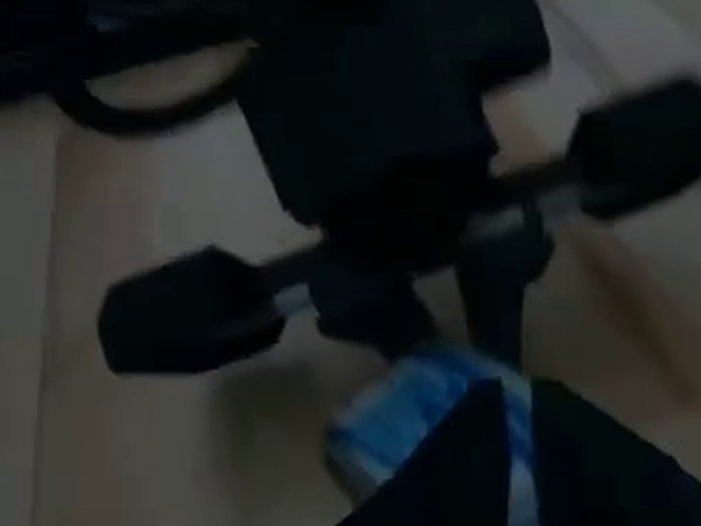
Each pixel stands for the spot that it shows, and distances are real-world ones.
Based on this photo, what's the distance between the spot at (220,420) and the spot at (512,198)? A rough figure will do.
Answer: I'd say 13 cm.
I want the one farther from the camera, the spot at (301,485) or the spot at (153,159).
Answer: My answer is the spot at (153,159).
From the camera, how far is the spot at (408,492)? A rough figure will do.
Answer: Somewhere near 7 cm.
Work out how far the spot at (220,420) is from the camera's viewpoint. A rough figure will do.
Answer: Around 24 cm.
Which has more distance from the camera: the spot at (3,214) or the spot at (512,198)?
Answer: I think the spot at (3,214).
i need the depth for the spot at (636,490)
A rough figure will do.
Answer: 6 cm.
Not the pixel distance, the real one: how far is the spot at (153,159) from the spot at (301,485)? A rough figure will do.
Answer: Estimated: 21 cm.
